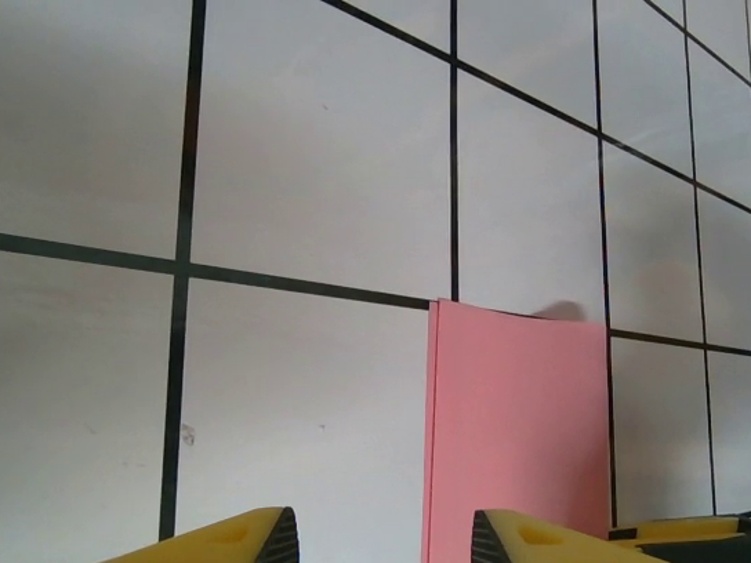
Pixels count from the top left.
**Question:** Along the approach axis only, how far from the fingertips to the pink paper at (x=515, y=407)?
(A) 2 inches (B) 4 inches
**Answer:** B

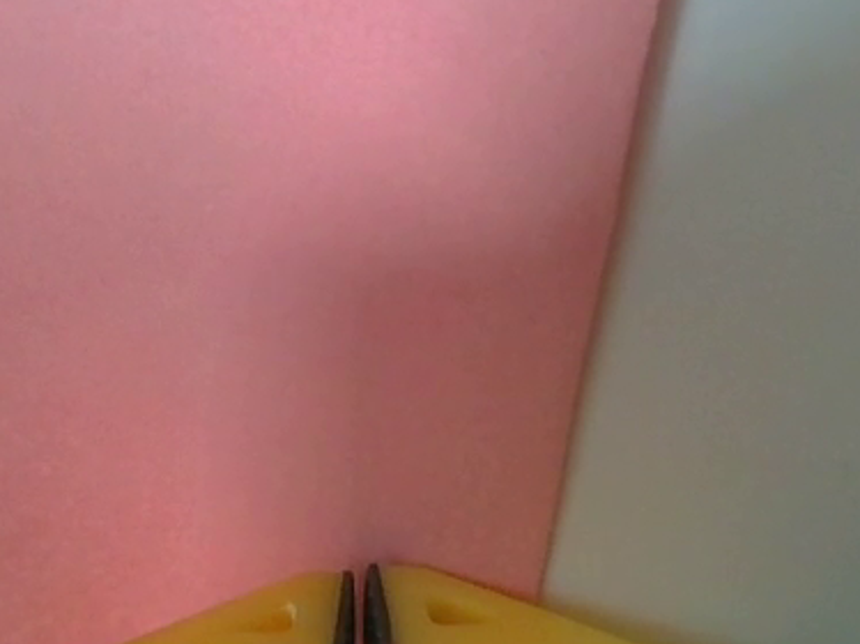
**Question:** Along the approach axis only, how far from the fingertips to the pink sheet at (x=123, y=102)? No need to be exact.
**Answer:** 1 inch.

